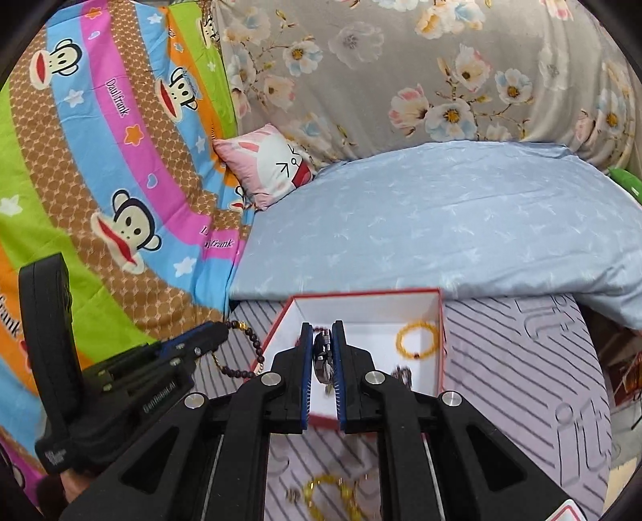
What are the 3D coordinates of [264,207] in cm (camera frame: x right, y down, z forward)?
(-22.5, -24.0, 92.5)

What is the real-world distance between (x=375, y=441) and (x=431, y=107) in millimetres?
1069

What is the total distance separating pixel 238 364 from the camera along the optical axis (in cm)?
39.2

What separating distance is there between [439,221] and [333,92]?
74.5 cm

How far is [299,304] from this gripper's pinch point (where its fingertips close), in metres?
0.279

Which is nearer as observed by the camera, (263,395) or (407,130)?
(263,395)

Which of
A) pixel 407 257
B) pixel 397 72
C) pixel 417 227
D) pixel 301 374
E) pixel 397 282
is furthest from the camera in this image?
pixel 397 72

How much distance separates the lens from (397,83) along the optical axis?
73.5 centimetres

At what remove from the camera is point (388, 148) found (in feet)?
3.202

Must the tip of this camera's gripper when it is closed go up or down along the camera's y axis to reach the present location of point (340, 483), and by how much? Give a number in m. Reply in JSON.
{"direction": "down", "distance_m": 0.195}

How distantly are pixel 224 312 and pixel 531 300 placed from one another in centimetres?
59.9

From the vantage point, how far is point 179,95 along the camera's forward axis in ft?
1.932

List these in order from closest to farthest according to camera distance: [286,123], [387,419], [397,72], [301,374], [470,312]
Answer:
[387,419] < [301,374] < [470,312] < [397,72] < [286,123]

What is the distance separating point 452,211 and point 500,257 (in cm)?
19.5

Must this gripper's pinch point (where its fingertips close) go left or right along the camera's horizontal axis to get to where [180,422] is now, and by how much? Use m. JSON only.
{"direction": "left", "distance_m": 0.040}

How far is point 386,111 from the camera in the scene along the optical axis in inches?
33.22

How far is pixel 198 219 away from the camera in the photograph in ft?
2.192

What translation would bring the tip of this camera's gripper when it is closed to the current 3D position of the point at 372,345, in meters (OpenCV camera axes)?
(0.072, 0.074, 0.215)

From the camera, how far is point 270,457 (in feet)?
0.796

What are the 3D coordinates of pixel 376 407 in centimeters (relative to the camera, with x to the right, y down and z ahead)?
(1.6, 4.2, 6.6)

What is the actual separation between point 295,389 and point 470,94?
1096mm

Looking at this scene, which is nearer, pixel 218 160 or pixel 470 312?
pixel 470 312

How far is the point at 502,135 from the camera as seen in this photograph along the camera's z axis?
2.377 feet

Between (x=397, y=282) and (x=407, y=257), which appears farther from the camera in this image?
(x=407, y=257)

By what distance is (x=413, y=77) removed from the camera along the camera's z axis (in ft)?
2.274

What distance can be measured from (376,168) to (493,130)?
0.561 metres

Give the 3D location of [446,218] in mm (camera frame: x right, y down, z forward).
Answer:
(269, -111, 484)
